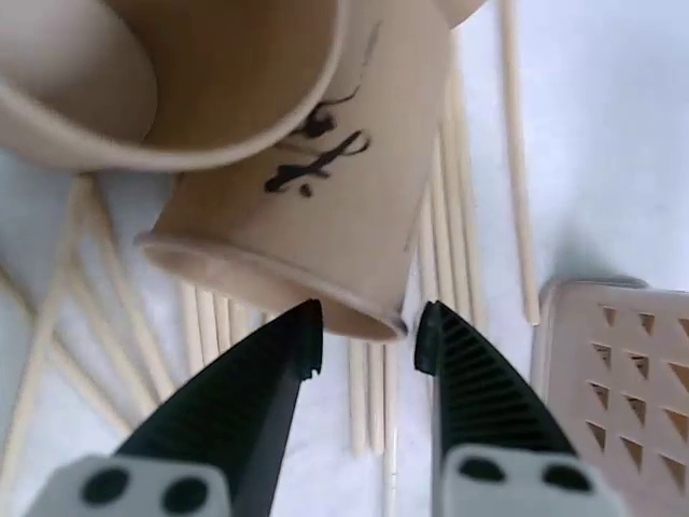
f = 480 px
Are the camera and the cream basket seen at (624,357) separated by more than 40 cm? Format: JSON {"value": false}
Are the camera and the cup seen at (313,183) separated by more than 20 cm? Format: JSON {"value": false}
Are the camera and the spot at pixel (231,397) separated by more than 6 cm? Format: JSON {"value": true}
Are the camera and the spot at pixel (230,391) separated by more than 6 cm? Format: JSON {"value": true}
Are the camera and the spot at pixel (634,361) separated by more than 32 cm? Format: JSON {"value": false}
